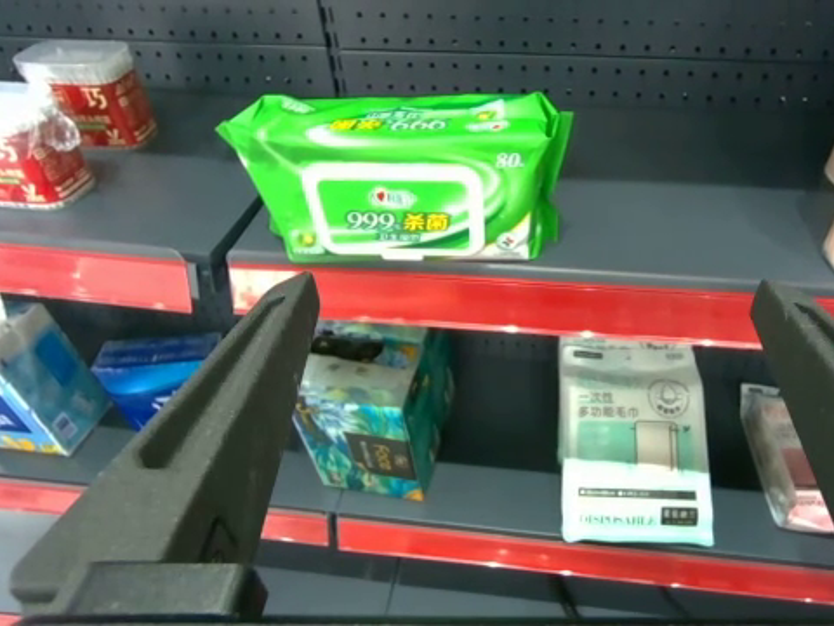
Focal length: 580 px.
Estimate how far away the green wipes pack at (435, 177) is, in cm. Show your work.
Actual size ≈ 19.4 cm
Endpoints: (253, 179), (557, 177)
Size in the image = √((557 - 253)² + (179 - 177)²) = 304 px
Depth = focal length × actual size / size in the image = 580 × 19.4 / 304 = 37.0 cm
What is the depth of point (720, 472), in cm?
73.0
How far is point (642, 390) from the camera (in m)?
0.710
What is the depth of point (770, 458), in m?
0.701
